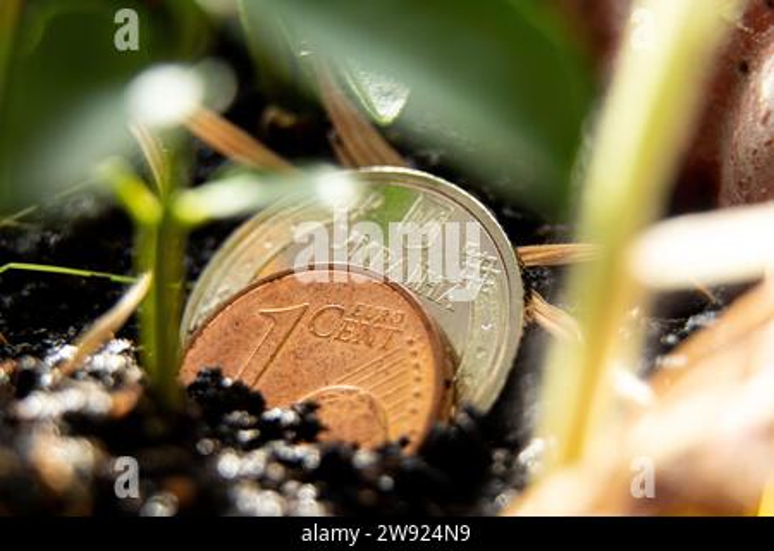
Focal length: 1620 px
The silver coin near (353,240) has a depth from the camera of 4.0 inches.
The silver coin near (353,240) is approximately 0.7 inches in width.
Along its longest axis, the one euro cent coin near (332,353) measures 0.6 inches.
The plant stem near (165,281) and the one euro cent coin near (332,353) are 0.4 inches apart.
